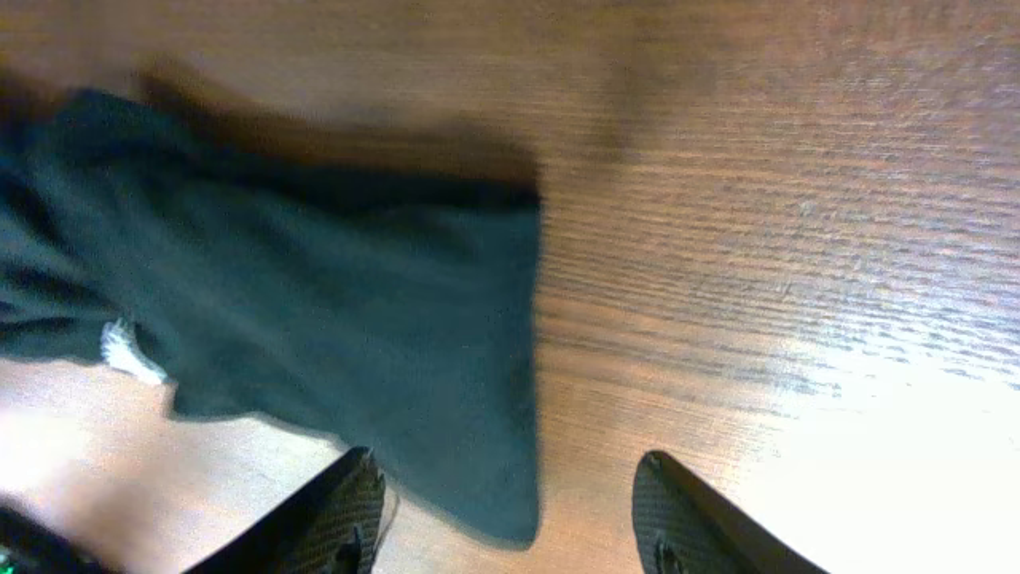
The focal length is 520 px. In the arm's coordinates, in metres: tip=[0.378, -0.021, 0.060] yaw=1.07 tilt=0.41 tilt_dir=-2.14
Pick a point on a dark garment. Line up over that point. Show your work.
Dark garment: at (321, 287)
Going straight down, the gripper lands at: (600, 316)
Offset right in the picture ≈ -0.092 m
Offset up in the picture ≈ 0.000 m
Picture right, in the arm's axes = (cos(yaw), sin(yaw)) = (cos(1.07), sin(1.07)) = (0.480, 0.877)
Picture up, in the arm's axes = (-sin(yaw), cos(yaw)) = (-0.877, 0.480)
Move = offset right · picture right + offset up · picture up = -0.092 · (0.480, 0.877) + 0.000 · (-0.877, 0.480) = (-0.044, -0.081) m
New position = tip + move = (0.378, -0.021) + (-0.044, -0.081) = (0.334, -0.102) m
Distance to move = √((-0.044)² + (-0.081)²) = 0.092 m
Lined up already (within 0.02 m)? 0.092 ≥ 0.02, so no
